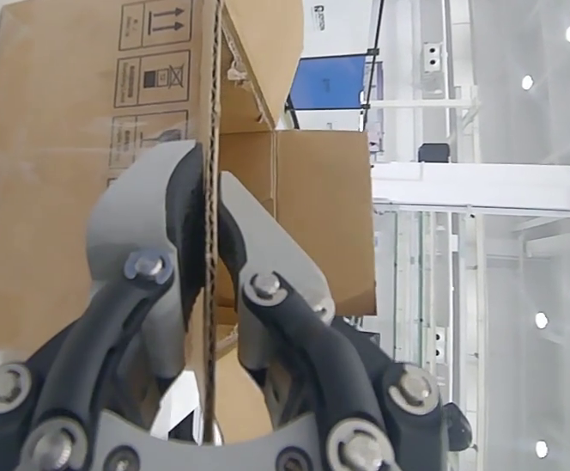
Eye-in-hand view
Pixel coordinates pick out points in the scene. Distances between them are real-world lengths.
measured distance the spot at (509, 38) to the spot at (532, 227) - 2.59 metres
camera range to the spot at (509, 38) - 5.81 metres
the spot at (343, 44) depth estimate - 3.81 metres
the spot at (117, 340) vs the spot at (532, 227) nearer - the spot at (117, 340)
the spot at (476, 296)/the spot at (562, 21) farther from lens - the spot at (476, 296)
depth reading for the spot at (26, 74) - 0.23 metres
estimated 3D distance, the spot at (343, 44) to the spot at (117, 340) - 4.19 metres
